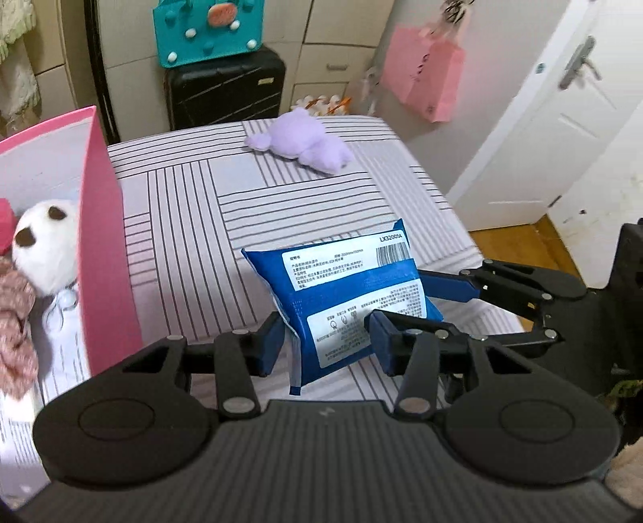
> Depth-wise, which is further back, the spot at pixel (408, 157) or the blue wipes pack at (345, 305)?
the spot at pixel (408, 157)
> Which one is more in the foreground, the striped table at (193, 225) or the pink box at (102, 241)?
the pink box
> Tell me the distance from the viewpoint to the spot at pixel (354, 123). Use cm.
41.3 centimeters
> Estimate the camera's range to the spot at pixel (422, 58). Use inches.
31.3 inches
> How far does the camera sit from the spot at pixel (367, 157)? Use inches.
14.8 inches
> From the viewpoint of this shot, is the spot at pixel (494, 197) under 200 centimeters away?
yes
